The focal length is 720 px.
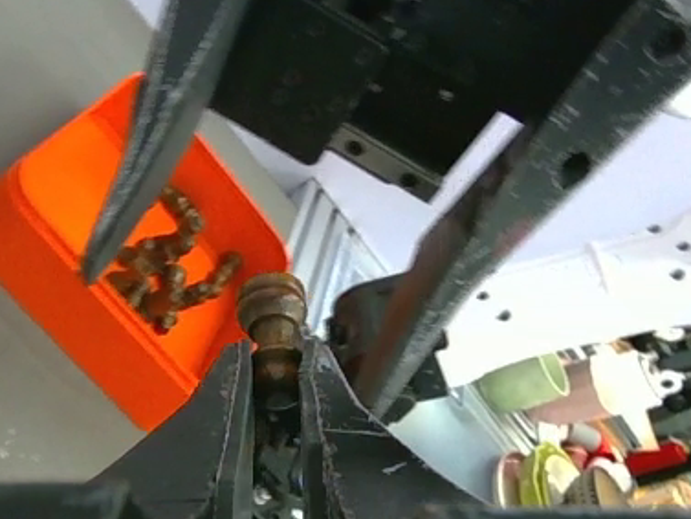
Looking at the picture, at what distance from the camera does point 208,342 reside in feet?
1.702

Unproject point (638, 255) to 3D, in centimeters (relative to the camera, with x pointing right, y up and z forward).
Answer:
(17.7, 0.2, 45.3)

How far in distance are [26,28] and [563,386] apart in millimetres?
753

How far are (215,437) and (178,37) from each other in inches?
4.15

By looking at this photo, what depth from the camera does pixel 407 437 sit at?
0.715 meters

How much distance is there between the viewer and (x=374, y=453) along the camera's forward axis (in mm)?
88

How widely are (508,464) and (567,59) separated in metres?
0.732

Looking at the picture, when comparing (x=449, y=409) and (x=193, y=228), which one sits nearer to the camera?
(x=193, y=228)

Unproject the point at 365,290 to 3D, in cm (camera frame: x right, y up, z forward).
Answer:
(1.3, -2.1, 49.0)

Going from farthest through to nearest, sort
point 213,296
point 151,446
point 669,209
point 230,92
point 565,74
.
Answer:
1. point 669,209
2. point 213,296
3. point 230,92
4. point 565,74
5. point 151,446

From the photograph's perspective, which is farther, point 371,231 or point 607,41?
point 371,231

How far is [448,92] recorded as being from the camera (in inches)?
7.95

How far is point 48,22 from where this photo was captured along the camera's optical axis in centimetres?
52.7

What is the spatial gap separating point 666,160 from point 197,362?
20.14 inches

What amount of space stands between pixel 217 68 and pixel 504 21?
7.2 centimetres

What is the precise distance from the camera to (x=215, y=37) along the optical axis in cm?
16.4

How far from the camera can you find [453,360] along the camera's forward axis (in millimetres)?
472

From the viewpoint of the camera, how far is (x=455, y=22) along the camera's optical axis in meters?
0.184

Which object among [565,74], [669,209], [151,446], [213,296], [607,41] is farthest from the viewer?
[669,209]

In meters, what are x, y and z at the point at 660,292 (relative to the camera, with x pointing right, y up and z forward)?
(0.185, -0.020, 0.441)

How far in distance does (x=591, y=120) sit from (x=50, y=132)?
406 mm

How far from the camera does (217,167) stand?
1.765ft

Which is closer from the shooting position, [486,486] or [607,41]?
[607,41]
